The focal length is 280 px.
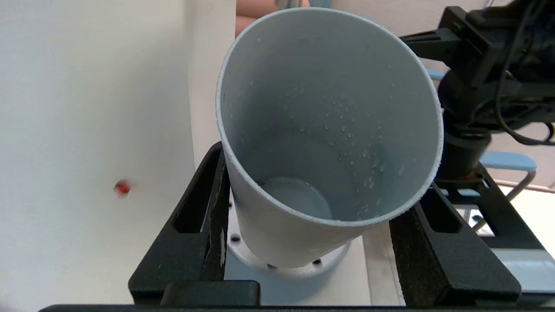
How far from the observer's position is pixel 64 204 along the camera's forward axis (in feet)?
0.446

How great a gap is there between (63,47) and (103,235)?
0.349 ft

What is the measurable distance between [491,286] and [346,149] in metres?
0.083

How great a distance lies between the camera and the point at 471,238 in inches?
3.06

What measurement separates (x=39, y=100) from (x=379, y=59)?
5.01 inches

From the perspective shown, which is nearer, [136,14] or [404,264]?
[404,264]

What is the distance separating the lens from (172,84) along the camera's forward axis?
13.9cm

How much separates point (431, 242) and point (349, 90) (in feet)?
0.226

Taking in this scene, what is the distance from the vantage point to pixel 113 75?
0.116 meters

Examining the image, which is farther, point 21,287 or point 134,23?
point 21,287

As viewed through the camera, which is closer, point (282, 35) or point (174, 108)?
point (282, 35)

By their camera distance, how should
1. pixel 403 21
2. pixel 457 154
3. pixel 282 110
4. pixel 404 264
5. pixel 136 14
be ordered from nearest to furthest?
pixel 404 264, pixel 136 14, pixel 282 110, pixel 457 154, pixel 403 21

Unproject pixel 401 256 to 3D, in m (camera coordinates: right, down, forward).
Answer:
(0.041, 0.032, 0.093)

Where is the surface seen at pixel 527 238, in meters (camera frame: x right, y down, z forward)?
(0.314, 0.101, 0.352)

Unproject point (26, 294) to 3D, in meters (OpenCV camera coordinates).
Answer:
(-0.166, 0.090, 0.185)

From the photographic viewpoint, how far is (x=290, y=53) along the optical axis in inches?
4.47

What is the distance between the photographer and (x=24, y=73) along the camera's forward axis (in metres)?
0.098

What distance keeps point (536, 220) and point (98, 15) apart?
71.62 inches

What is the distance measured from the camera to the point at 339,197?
155mm

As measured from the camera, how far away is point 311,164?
0.541ft

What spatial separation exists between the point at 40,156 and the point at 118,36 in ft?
0.197

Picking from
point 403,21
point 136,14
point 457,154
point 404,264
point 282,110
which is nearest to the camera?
point 404,264

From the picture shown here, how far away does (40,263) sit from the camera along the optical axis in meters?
0.161
